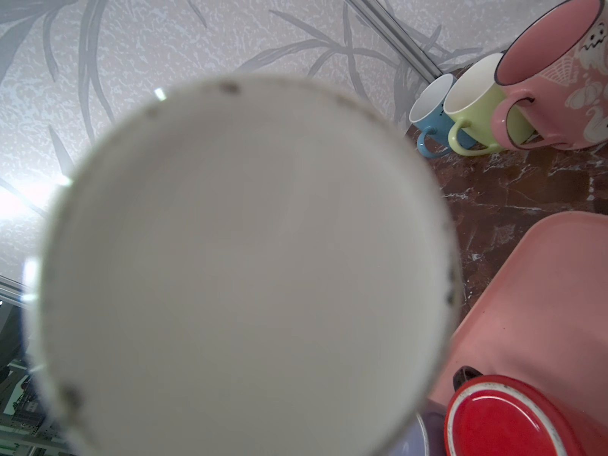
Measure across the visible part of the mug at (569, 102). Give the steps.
Actual size ≈ 13.6 cm
Endpoints: (528, 28), (593, 144)
Apparent size = √((593 − 528)² + (144 − 28)²) = 133 px
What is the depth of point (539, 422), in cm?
15.6
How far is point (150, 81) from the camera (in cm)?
59.8
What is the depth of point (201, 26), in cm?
59.1
